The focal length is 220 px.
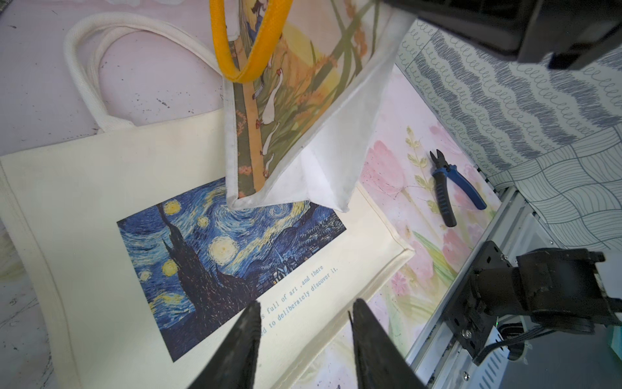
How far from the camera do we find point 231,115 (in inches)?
11.66

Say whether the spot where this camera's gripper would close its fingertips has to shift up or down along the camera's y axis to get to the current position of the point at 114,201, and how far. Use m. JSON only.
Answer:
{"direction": "up", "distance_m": 0.038}

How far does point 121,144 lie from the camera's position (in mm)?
257

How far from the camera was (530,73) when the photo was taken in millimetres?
439

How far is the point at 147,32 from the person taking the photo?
329mm

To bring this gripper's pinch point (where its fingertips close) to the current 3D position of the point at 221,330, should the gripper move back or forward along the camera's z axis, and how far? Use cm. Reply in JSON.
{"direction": "forward", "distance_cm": 12.5}

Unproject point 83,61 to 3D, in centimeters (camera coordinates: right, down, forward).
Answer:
(-28.8, -15.3, 28.0)

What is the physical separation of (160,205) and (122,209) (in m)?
0.037

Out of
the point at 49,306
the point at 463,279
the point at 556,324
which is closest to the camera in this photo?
the point at 49,306

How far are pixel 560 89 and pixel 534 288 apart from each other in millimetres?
386

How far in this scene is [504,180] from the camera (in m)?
0.549

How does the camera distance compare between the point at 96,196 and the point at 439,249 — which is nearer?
the point at 96,196

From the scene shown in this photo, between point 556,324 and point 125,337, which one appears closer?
point 125,337

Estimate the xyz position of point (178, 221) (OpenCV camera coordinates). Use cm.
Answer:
(-14.3, 3.4, 24.5)

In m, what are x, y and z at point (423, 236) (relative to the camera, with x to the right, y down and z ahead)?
(0.203, 0.077, 0.379)

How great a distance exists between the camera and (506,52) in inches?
3.40

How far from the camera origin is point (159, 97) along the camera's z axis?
0.978ft

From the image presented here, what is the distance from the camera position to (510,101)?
0.480 meters

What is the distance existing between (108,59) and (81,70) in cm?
4.9

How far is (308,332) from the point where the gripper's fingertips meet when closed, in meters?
0.177

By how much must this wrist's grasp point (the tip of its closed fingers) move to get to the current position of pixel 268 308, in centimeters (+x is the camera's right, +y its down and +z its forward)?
(-4.2, 7.3, 14.5)

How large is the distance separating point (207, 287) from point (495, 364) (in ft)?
1.423

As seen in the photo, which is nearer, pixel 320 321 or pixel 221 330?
pixel 221 330

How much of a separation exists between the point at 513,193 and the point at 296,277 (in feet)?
1.911

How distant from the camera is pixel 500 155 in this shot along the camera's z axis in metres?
0.535

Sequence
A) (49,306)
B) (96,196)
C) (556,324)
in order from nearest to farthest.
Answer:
(49,306), (96,196), (556,324)

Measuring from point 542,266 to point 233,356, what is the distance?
379 mm
